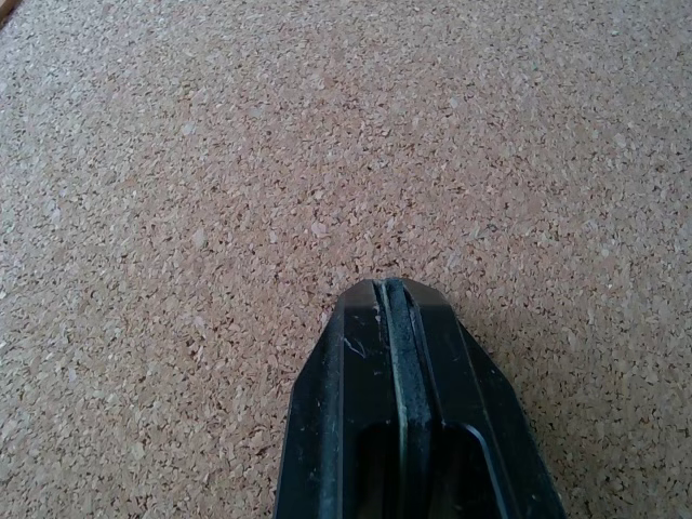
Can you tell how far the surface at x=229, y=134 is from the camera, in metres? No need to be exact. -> 0.13 m.
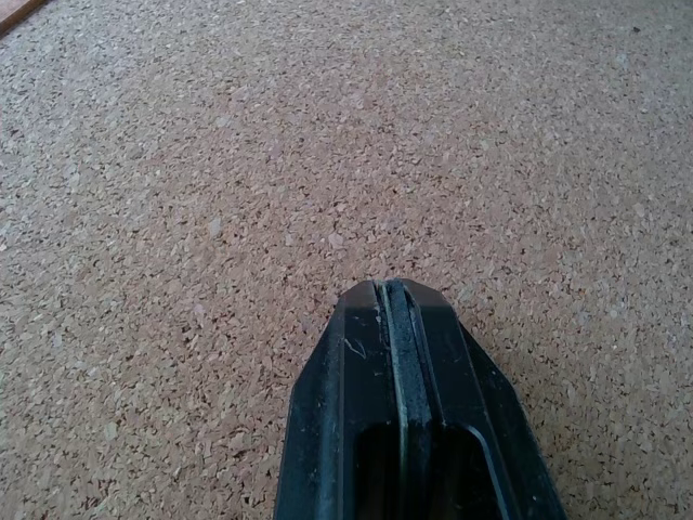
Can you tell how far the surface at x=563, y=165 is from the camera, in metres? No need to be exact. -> 0.13 m.
